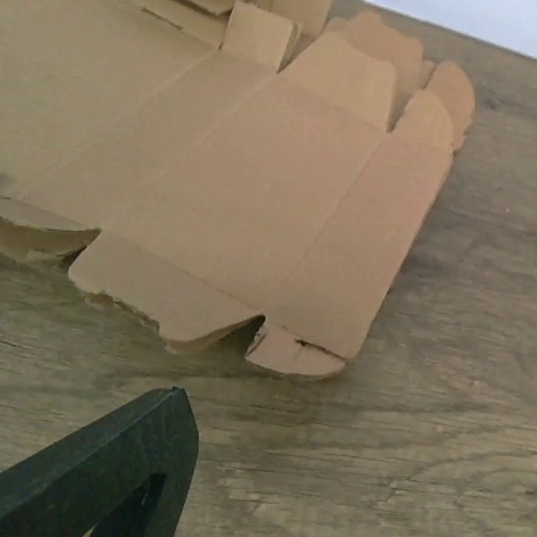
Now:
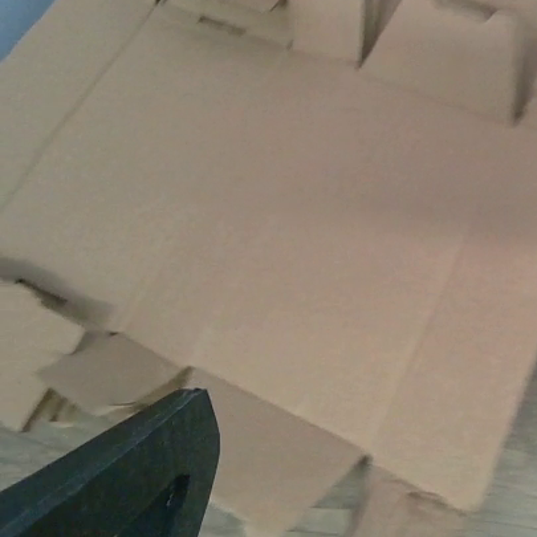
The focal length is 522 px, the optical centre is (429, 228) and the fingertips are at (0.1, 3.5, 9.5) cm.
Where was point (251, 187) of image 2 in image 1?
[175, 123]
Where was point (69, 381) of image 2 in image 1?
out of view
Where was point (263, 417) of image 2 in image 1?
[171, 274]
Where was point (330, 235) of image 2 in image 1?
[242, 166]
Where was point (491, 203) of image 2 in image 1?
[370, 171]
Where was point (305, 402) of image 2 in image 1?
[210, 271]
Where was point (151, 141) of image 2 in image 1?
[85, 70]
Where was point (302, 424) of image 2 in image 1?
[207, 286]
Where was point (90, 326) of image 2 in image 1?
out of view
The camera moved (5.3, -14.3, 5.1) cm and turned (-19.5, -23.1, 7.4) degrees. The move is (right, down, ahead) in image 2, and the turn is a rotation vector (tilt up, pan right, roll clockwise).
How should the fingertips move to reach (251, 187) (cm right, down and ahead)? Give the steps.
In image 1: (175, 123)
Lens distortion: small
With the camera's turn undone = (175, 123) rotated by (19.5, 23.1, -7.4) degrees = (366, -38)
Shift in y = -38 − 187 = -225 px
Pixels from centre = -38 − 228 = -266 px
Depth = (focal length × move down − pixels from centre × move ahead) ÷ shift = (522 × (-14.3) − (-266) × 5.1) ÷ (-225) = (-7464.6 − (-1356.6)) ÷ (-225) = -6108 ÷ (-225) = 27.1 cm
Right of the camera = (x − centre x) × depth ÷ focal length = (251 − 429) × 27.1 ÷ 522 = -9.2 cm
Down from the camera = (y − centre y) × depth ÷ focal length = (187 − 228) × 27.1 ÷ 522 = -2.1 cm
From the fingertips = (right, down, depth) − fingertips = (-9.2, -2.1, 27.1) − (0.1, 3.5, 9.5) = (-9.3, -5.6, 17.6) cm
Would closing now pinch that exact spot? no
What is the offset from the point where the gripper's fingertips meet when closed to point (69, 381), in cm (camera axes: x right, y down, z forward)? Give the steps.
In image 1: out of view, so can't triangulate
Estimated depth ≈ 22.8 cm
Right of the camera ≈ -16.0 cm
Down from the camera ≈ 6.8 cm
From the fingertips = (right, down, depth) − fingertips = (-16.0, 6.8, 22.8) − (0.1, 3.5, 9.5) = (-16.1, 3.3, 13.3) cm
Would closing now pinch that exact spot? no
